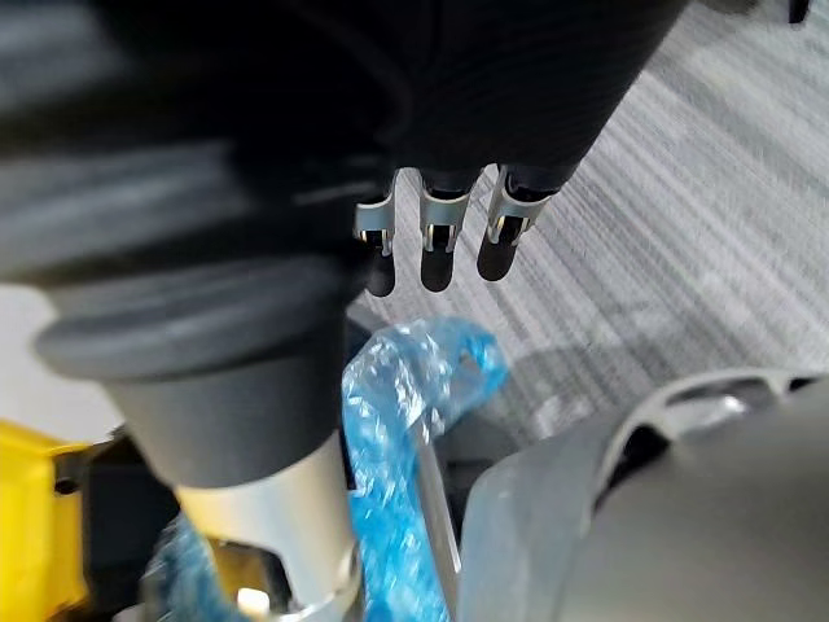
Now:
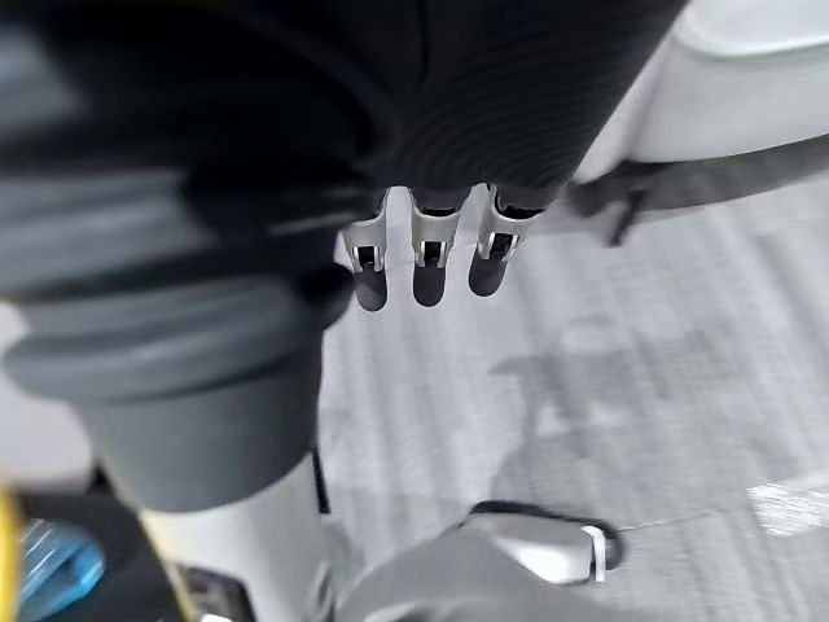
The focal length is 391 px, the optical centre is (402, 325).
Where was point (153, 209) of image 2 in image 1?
moved
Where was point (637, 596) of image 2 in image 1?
out of view
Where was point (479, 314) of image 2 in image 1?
[641, 169]
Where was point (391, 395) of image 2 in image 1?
[576, 287]
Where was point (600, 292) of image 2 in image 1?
[774, 91]
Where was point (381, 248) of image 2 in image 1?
moved
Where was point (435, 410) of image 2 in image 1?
[637, 280]
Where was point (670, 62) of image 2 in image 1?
out of view
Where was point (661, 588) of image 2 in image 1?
out of view
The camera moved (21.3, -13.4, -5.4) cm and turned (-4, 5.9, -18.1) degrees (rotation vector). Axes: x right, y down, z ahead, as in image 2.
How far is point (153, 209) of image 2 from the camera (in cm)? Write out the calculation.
Same point in image 1: it moved, so can't triangulate
Estimated depth ~ 4.1 cm
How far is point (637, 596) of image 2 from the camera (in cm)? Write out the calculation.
Same point in image 1: out of view, so can't triangulate
Estimated depth ~ 46.3 cm
